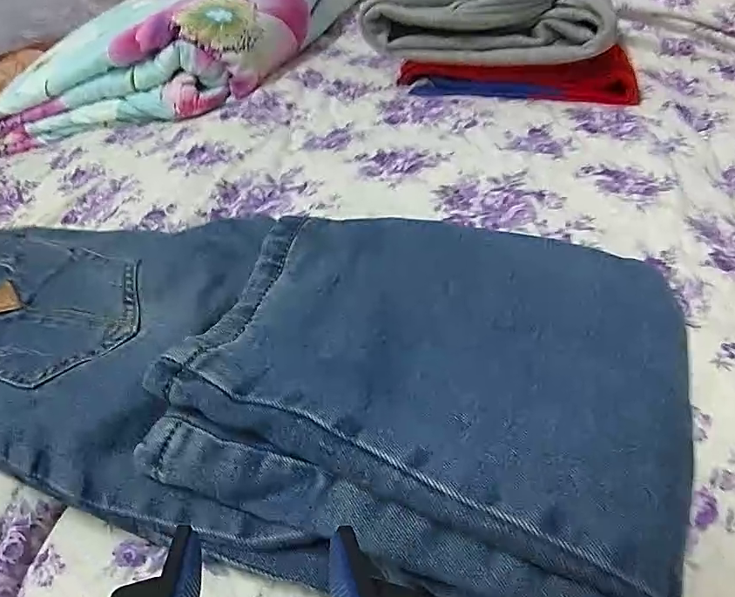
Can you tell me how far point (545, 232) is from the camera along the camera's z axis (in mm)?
288

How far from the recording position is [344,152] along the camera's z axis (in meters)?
0.396

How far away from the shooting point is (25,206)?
17.84 inches

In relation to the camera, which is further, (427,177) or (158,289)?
(427,177)

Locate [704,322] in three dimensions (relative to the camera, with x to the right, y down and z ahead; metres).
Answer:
(0.166, 0.002, 0.226)

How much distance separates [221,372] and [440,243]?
10.7 centimetres

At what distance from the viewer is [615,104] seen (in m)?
0.412

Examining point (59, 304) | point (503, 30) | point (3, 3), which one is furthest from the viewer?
point (3, 3)

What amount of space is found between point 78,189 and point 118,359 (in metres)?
0.296

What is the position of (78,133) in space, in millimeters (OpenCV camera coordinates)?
(-331, -215, 562)

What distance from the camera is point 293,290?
0.755 ft

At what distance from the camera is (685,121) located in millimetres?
377

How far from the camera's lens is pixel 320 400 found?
0.176 metres

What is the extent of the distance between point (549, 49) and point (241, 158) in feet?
0.890

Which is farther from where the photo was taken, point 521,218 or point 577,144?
point 577,144

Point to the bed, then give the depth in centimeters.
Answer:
[568,180], 32.5 centimeters

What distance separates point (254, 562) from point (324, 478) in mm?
41

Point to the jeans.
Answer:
[394, 372]

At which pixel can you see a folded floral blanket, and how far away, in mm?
(193, 41), 466 mm

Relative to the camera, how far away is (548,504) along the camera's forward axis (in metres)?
0.136
